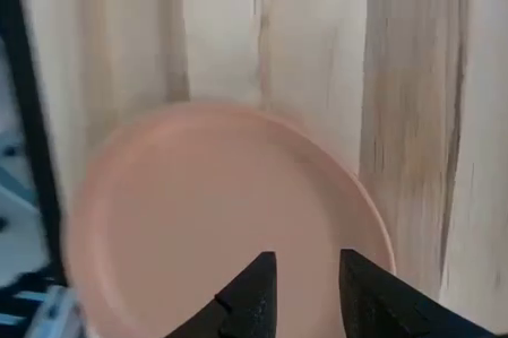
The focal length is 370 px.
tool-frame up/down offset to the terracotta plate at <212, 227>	Down 3.1 cm.
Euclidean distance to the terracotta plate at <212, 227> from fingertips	11.1 cm.
